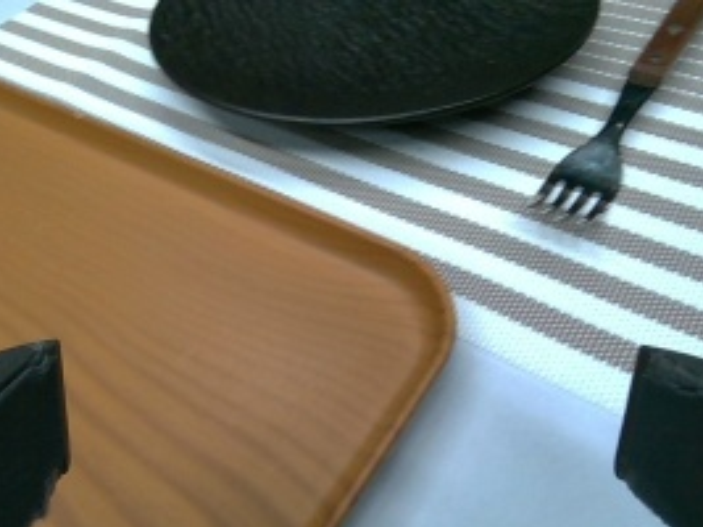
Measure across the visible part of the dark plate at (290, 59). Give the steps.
Physical span ≈ 17.1 cm
Edge pixels: (159, 61), (562, 61)
Span in the image = 562 − 159 = 403 px
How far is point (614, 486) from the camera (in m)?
0.146
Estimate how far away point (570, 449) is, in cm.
15.4
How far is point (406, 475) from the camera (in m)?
0.155
